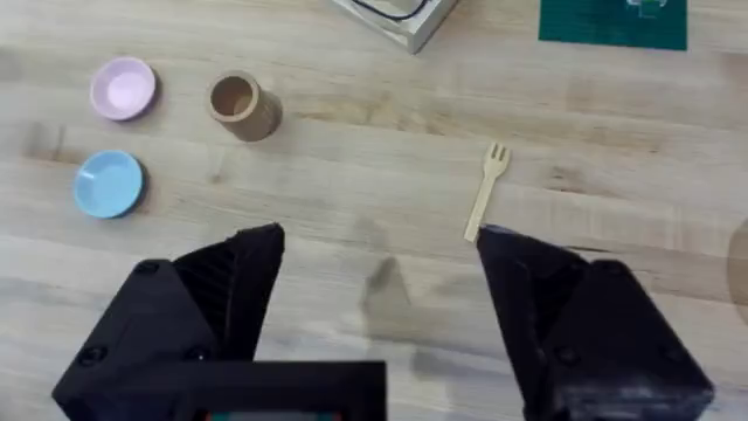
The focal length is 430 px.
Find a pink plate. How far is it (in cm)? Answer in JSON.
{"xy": [122, 89], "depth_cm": 51.0}
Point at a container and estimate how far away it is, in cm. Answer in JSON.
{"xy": [240, 108], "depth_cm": 47.5}
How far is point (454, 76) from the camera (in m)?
0.488
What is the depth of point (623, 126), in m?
0.463
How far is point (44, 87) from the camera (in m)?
0.523
